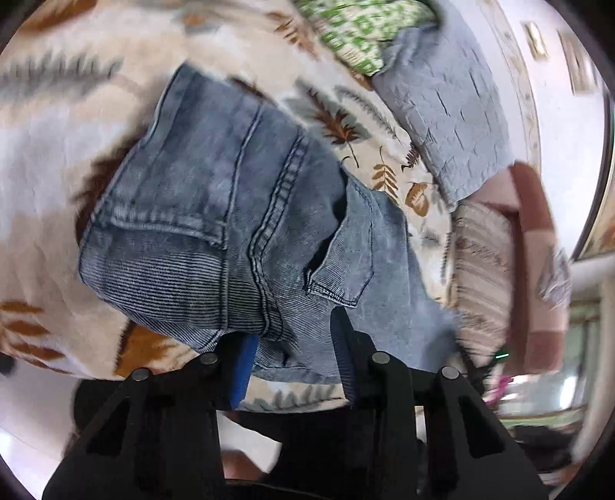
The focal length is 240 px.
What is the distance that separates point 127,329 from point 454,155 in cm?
78.4

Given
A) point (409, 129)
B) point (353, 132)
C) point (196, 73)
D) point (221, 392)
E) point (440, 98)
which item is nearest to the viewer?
point (221, 392)

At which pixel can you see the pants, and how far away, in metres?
(238,216), 0.135 metres

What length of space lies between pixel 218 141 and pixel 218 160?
1.3cm

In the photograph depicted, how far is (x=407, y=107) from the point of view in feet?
1.44

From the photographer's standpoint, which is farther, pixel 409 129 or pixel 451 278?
pixel 451 278

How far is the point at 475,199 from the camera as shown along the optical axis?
745 mm

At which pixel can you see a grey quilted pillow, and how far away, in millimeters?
[449, 115], 445 millimeters

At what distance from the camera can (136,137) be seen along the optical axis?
4.69 inches

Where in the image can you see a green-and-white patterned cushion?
(356, 35)

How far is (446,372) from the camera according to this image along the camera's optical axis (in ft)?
0.21

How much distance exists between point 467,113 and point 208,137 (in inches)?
26.50

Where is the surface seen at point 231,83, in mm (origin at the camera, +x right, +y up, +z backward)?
(-62, 161, -178)

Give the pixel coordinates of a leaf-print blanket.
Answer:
(77, 161)

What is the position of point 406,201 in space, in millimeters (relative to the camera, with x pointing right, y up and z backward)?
(226, 102, -441)

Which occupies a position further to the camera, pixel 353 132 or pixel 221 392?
pixel 353 132

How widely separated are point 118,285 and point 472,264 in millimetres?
872

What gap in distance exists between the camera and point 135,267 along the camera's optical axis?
0.10 meters

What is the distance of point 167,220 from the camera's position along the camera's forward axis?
10.8cm

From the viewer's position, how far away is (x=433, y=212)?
593mm

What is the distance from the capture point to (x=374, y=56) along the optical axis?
13.40 inches
